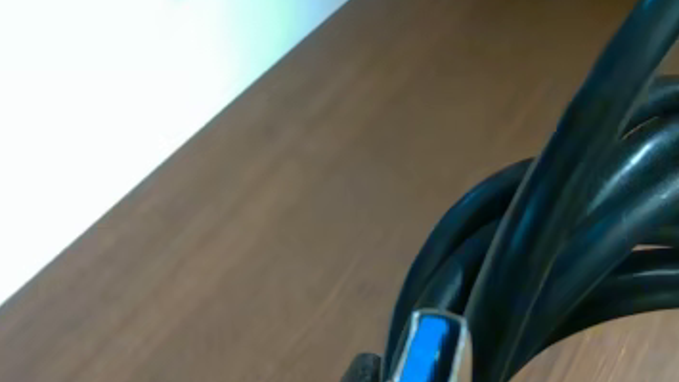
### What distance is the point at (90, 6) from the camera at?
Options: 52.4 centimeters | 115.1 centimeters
52.4 centimeters

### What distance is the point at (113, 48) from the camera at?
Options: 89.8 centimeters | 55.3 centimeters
55.3 centimeters

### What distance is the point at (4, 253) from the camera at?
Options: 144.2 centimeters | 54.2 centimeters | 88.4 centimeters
54.2 centimeters

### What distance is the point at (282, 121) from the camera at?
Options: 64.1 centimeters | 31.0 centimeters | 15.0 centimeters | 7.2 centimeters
64.1 centimeters

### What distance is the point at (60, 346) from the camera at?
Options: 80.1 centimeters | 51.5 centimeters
51.5 centimeters

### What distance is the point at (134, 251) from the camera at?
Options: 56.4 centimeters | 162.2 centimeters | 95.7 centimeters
56.4 centimeters

